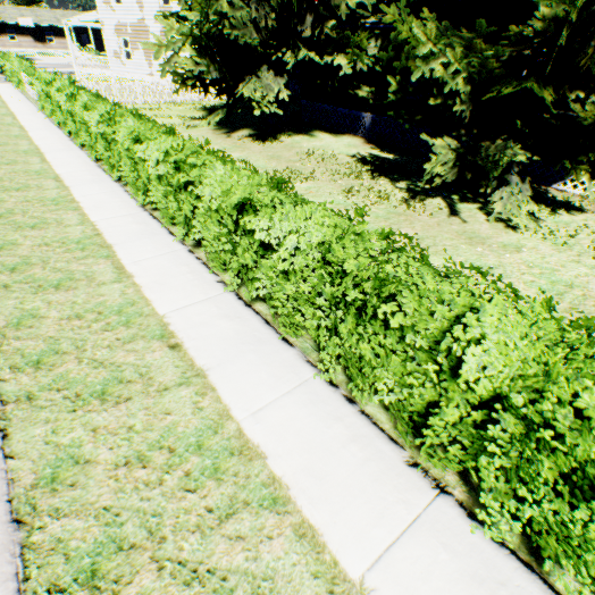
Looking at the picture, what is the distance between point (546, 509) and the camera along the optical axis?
8.90 feet

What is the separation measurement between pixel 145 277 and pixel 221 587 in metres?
4.64

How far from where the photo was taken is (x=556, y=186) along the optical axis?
37.5 ft

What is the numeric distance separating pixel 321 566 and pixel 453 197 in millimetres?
10021

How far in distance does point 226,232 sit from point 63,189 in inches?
268

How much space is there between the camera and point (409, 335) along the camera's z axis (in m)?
3.11

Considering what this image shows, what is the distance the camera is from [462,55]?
730 centimetres

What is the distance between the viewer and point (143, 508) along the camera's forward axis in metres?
3.32

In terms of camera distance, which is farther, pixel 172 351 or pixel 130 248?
pixel 130 248

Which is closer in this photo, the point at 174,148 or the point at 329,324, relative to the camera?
the point at 329,324

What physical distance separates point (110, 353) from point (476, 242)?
7.44 meters

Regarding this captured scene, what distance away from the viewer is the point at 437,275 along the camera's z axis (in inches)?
148

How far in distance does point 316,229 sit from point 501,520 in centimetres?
327

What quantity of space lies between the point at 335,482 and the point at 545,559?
5.52 feet

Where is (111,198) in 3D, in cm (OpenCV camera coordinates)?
(-463, -252, 910)

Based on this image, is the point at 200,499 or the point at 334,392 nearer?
the point at 200,499

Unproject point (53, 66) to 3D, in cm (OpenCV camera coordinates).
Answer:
(-2987, -2853, 4373)

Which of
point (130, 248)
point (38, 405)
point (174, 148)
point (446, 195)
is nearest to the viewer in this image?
point (38, 405)

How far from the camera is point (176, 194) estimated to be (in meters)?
6.82

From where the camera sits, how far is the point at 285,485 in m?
3.50

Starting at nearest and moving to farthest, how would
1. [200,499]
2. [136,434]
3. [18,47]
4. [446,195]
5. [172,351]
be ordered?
[200,499], [136,434], [172,351], [446,195], [18,47]

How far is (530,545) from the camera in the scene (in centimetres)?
313

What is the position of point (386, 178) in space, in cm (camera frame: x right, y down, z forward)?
(295, -394, 1161)
